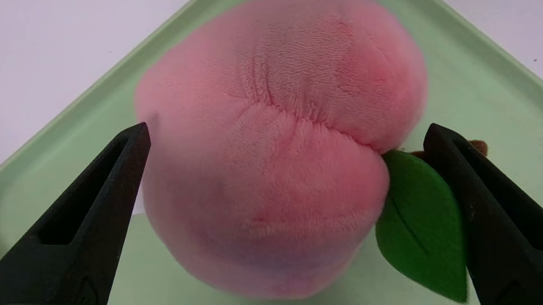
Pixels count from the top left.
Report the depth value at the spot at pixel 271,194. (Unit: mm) 96 millimetres
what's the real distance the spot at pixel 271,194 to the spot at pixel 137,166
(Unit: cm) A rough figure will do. 4 centimetres
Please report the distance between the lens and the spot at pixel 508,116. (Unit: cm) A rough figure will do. 19 centimetres
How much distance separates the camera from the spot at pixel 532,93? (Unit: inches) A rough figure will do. 8 inches
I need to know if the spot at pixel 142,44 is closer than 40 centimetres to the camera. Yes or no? yes
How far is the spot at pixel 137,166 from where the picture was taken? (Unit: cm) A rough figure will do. 11 centimetres
